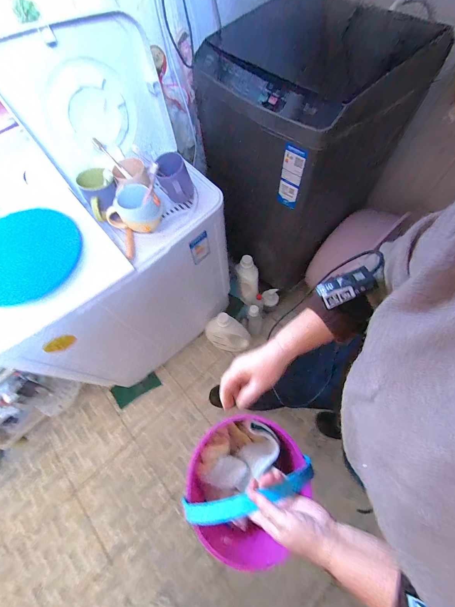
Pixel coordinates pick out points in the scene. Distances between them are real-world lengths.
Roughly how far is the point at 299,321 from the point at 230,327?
2.211 feet

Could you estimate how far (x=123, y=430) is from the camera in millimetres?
1105

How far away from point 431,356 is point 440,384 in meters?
0.022

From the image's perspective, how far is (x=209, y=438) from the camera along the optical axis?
0.566m

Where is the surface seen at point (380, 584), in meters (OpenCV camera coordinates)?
(0.178, 0.327, 0.281)

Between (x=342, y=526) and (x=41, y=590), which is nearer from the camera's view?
(x=342, y=526)

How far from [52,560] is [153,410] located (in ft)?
2.007

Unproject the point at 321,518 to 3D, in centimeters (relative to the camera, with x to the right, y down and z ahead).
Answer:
(13.0, 29.6, 33.3)

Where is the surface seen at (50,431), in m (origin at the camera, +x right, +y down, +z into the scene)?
(-0.806, 0.584, 1.108)

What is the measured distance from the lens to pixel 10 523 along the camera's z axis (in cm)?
100.0

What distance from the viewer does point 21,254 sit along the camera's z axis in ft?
1.850

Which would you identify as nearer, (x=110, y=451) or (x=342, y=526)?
(x=342, y=526)

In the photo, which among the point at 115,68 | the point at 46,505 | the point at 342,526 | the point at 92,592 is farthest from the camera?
the point at 46,505

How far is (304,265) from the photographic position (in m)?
1.215

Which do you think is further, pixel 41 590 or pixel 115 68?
pixel 41 590

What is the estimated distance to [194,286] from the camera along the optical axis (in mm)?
1071

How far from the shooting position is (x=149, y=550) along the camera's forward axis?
0.916m

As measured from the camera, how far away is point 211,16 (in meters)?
0.732

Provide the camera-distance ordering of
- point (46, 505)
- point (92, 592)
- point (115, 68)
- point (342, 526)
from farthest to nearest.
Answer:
point (46, 505) → point (92, 592) → point (115, 68) → point (342, 526)

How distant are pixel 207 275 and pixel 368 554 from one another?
896 millimetres

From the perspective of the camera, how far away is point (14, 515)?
3.314 ft

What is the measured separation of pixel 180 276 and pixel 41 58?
67.1 cm

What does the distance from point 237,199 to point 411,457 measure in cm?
99.1
